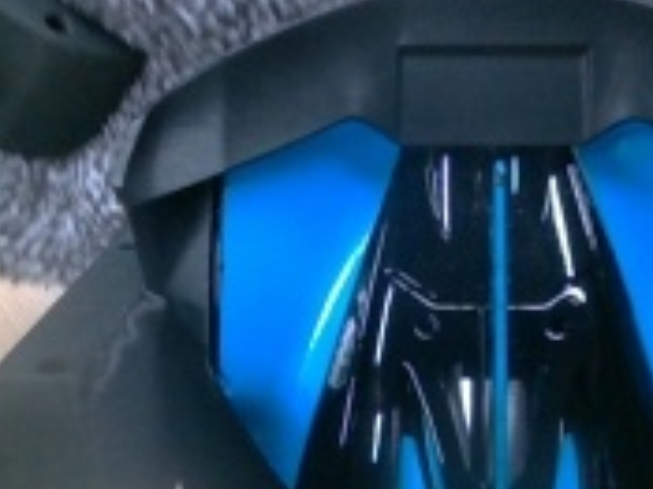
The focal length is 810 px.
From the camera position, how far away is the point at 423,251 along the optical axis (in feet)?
0.260

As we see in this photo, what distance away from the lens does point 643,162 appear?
0.242 ft

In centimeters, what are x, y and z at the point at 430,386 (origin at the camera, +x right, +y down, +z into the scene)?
(1.0, 1.4, 7.8)

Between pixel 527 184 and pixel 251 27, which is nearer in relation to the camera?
pixel 527 184

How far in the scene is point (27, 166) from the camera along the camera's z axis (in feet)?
0.368

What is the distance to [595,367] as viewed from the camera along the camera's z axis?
0.076 m

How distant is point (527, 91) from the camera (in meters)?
0.073

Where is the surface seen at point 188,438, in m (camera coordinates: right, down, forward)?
(-0.013, 0.019, 0.079)

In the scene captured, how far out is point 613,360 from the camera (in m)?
0.075

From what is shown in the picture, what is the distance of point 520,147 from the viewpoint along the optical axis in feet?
0.250

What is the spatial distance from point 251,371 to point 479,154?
0.098ft

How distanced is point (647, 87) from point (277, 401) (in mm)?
45

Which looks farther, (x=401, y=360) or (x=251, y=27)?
(x=251, y=27)

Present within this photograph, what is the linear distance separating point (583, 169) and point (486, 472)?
0.099ft

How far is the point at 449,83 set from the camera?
0.073 meters

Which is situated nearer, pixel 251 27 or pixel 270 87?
pixel 270 87

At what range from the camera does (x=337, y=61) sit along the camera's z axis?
0.240 feet

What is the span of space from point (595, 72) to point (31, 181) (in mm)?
77

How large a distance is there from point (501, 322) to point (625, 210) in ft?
0.052

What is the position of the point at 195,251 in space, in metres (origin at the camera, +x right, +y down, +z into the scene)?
(-0.012, 0.001, 0.078)
